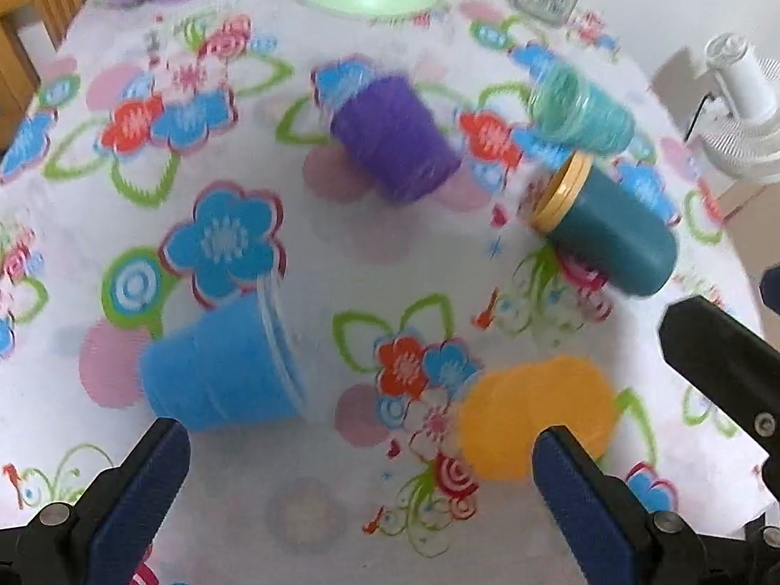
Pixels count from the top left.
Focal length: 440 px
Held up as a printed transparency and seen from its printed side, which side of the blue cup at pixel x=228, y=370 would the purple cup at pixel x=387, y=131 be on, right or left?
right

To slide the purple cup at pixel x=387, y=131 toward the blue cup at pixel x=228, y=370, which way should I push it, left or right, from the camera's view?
left

